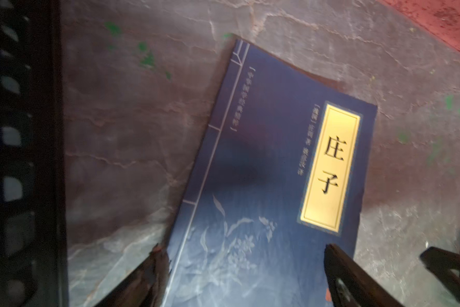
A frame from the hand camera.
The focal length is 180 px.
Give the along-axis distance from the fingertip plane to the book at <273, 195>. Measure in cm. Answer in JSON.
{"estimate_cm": 4.2}
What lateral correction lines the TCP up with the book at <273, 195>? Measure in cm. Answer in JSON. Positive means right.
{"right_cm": 2.0}
